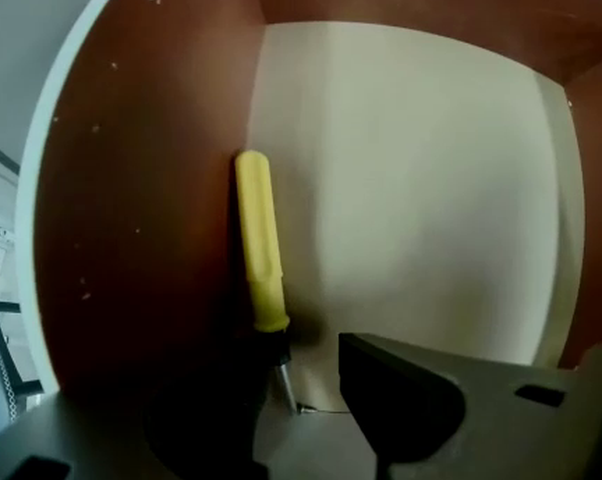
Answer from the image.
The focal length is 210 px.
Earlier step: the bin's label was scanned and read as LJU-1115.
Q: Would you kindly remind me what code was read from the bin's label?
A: The code read from the bin's label was LJU-1115.
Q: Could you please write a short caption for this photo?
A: A yellow-handled tool rests against the reddish-brown wall of a bin with a pale floor.
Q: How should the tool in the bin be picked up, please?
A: Grip it gently by its handle.
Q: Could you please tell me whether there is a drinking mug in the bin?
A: No, there is no drinking mug to be seen in the bin.
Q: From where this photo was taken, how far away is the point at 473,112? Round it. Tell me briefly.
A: Estimated at 10 centimetres.
